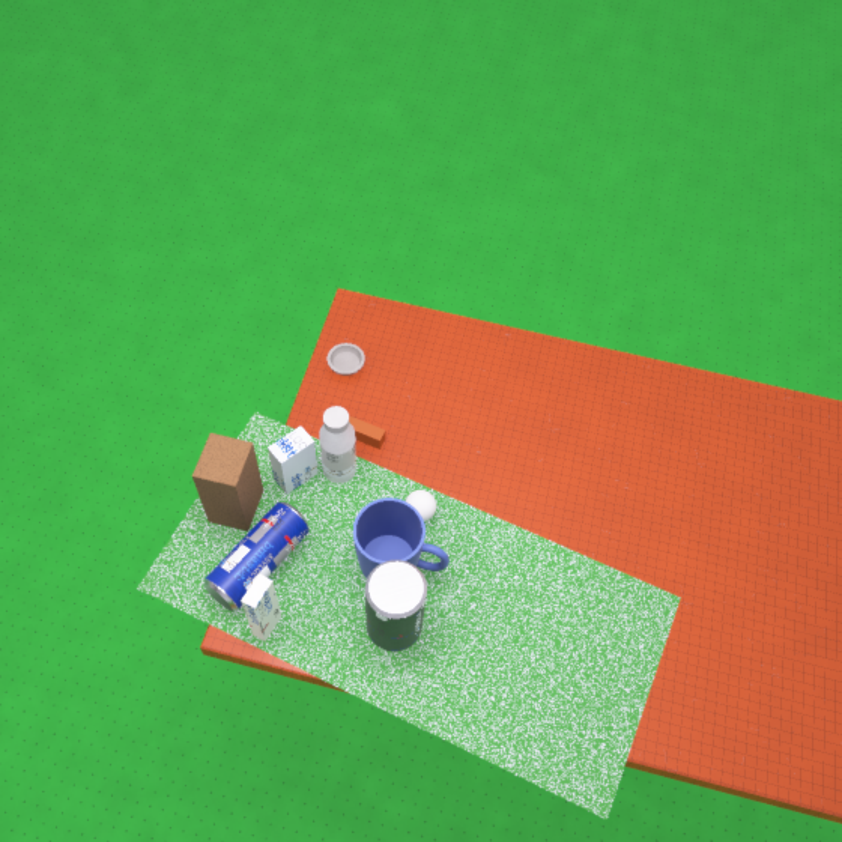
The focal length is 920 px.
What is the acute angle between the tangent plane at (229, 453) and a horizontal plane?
0°
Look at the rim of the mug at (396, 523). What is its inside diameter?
7.6 cm
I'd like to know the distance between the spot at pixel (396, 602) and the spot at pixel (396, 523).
15.8 cm
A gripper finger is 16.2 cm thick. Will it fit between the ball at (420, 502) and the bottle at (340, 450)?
no
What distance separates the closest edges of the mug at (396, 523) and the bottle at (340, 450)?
7.9 cm
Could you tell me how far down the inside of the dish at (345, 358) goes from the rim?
1.0 cm
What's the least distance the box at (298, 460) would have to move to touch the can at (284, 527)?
2.7 cm
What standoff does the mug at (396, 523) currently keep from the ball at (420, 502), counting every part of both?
1.8 cm
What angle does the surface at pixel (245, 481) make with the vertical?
1°
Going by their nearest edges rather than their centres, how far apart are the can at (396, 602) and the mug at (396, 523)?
0.7 cm
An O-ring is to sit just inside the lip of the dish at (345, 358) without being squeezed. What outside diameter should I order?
4.3 cm
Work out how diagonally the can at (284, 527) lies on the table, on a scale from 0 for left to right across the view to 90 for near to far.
53°
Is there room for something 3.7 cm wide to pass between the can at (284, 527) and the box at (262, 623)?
no
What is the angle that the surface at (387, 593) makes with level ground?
0°
